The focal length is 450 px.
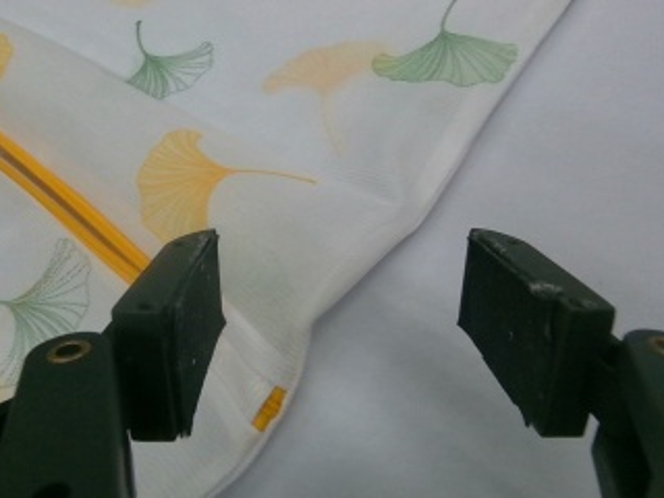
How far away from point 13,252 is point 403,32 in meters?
0.184

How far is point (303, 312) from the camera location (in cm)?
14.4

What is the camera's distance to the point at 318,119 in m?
0.179

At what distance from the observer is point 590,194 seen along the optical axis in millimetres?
149

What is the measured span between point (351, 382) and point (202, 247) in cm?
6.7

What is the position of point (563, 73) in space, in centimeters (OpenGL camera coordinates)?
(8.7, 6.6, -17.1)

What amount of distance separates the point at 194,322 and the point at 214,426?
6.8 cm

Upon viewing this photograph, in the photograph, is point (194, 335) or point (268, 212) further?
point (268, 212)

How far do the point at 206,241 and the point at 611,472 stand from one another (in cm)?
8.0

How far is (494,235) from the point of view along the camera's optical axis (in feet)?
0.320

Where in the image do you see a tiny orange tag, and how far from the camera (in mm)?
(268, 407), 134 mm

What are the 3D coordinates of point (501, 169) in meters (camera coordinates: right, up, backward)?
(0.058, 0.028, -0.158)

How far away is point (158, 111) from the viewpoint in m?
0.190

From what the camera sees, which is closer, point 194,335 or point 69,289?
point 194,335

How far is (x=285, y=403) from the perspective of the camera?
0.134 meters

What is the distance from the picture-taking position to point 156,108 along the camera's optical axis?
19.0 cm

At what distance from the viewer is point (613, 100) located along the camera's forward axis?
6.41 inches

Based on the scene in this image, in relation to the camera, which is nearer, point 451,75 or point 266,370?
point 266,370
